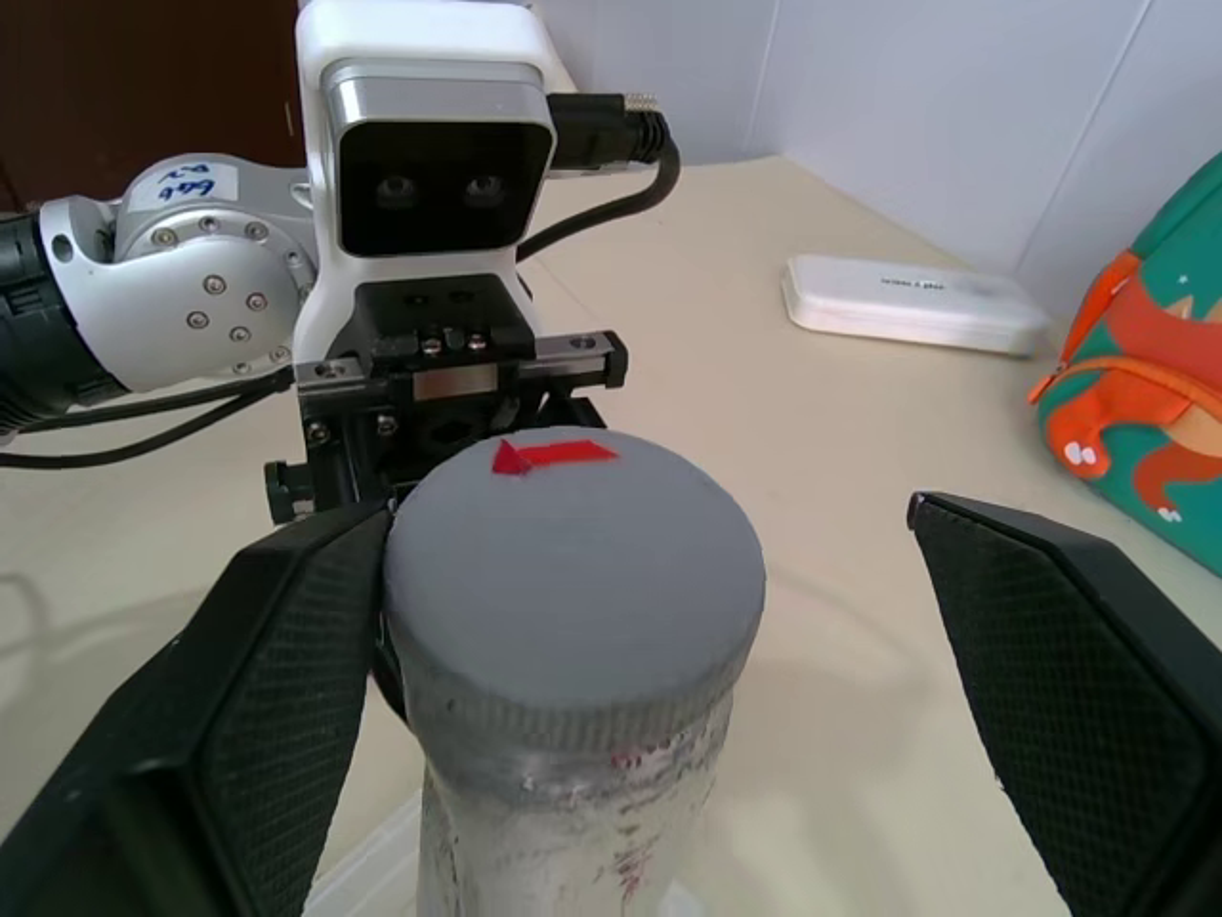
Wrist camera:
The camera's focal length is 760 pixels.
width (the lid) - 0.046m
